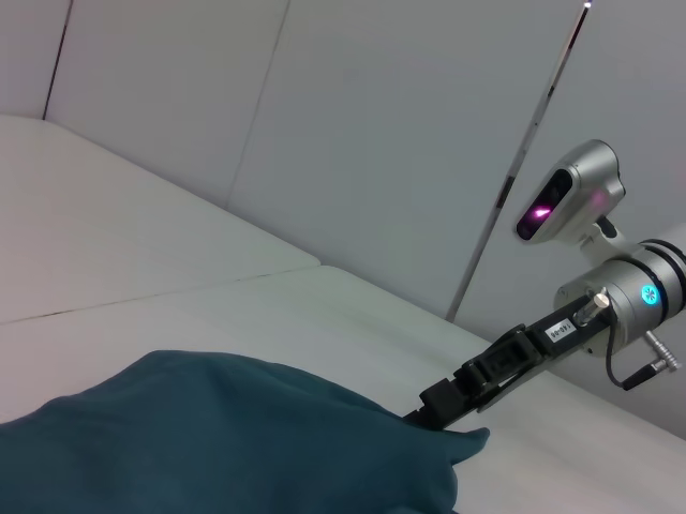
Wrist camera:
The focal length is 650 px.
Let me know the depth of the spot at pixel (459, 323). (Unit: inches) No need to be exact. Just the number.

33

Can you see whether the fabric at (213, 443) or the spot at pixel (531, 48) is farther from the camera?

spot at pixel (531, 48)

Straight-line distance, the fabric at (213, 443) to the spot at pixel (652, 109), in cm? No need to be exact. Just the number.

60

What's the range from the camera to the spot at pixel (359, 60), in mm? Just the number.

862

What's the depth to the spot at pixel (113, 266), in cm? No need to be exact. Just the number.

63

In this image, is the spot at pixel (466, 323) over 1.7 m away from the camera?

No

